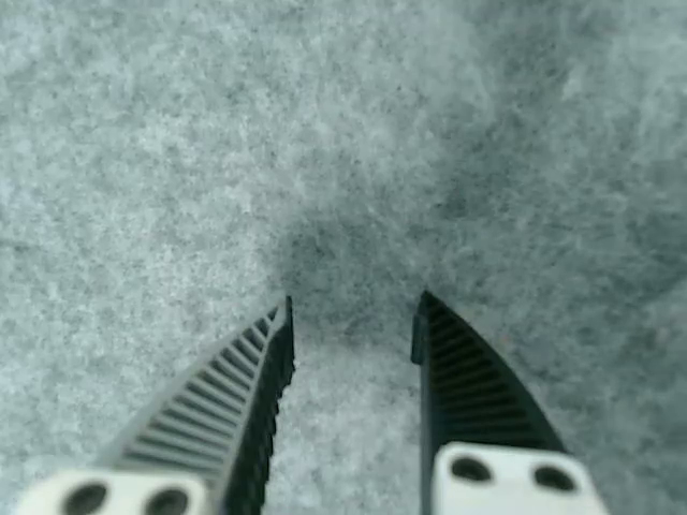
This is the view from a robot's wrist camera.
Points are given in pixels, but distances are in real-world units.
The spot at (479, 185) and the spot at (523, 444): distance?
2.4 inches

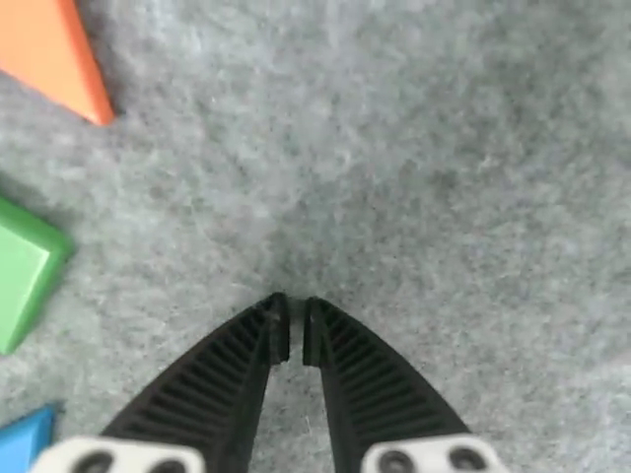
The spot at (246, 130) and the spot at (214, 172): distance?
0.5 inches

